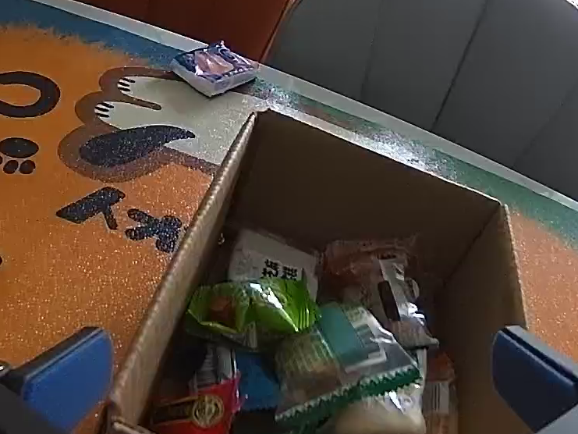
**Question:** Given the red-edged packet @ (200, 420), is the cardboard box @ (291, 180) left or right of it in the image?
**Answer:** Right

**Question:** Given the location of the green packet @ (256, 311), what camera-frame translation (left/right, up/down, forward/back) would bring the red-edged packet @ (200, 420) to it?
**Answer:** Right by 18 mm; up by 34 mm; forward by 49 mm

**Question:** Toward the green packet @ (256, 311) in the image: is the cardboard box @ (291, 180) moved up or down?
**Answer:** Down

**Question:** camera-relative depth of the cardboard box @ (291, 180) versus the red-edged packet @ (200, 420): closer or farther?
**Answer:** Farther

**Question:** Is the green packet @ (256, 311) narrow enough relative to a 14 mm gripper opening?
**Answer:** No

